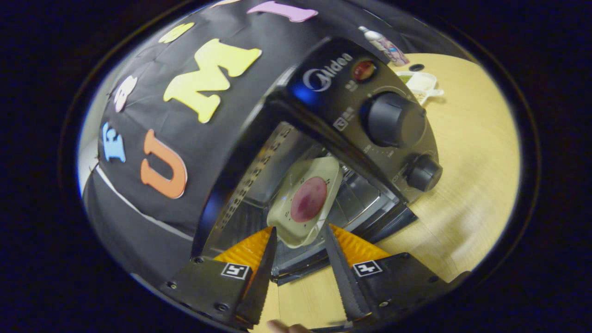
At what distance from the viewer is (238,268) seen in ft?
0.199

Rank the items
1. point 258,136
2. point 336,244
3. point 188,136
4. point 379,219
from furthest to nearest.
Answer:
point 188,136, point 379,219, point 336,244, point 258,136

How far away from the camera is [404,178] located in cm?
10.1

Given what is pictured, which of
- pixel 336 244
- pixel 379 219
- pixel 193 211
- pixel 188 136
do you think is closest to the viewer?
pixel 336 244

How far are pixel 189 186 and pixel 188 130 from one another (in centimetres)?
26.5

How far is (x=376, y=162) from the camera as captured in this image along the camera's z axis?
8.5cm

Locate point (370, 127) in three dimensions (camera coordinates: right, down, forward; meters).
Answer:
(0.039, -0.025, 0.070)

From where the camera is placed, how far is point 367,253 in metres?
0.079

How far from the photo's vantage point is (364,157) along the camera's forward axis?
8.2 centimetres

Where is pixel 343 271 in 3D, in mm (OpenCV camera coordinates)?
(27, 67, 64)

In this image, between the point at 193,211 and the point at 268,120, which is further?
the point at 193,211

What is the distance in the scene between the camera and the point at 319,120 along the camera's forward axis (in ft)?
0.212

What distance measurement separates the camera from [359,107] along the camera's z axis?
64mm

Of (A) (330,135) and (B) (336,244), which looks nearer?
(A) (330,135)

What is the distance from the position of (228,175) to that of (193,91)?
551mm

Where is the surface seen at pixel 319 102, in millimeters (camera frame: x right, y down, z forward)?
(10, -34, 60)

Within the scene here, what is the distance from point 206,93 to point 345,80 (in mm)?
540

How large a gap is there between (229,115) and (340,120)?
48.7cm

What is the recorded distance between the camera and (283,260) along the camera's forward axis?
22.4 cm

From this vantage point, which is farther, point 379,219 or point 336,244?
point 379,219

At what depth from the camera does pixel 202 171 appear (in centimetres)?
49.7

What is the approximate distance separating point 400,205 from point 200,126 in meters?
0.598

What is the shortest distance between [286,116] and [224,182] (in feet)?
0.197
